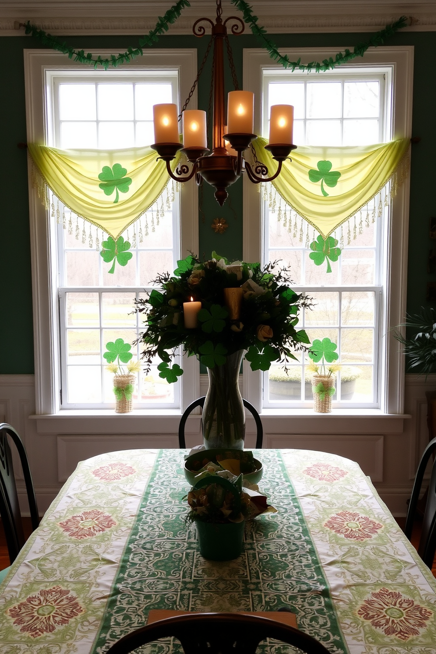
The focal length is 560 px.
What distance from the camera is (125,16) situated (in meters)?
3.29

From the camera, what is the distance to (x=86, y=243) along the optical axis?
365cm

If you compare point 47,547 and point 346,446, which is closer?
point 47,547

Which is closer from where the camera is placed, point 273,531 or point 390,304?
point 273,531

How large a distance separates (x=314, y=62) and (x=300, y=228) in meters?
0.97

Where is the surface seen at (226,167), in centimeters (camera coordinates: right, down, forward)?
(3, -48, 168)

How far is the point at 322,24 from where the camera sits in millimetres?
3316

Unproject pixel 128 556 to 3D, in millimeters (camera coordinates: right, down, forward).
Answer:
(-237, 610, 1498)

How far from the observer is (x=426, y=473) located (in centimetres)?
365

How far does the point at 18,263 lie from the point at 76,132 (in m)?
0.90

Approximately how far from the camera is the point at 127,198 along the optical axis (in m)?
3.41

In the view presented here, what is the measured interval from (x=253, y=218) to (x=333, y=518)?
6.99 ft

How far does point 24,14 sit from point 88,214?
3.94 ft

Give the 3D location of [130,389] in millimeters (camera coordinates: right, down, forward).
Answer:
(-552, 396, 3564)

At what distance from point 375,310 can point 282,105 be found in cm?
216

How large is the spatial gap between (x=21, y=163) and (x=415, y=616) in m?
3.20

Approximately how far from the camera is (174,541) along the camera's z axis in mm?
1575

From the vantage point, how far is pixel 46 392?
3543 mm

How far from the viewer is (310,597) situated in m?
1.30

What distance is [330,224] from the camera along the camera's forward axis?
3424 mm
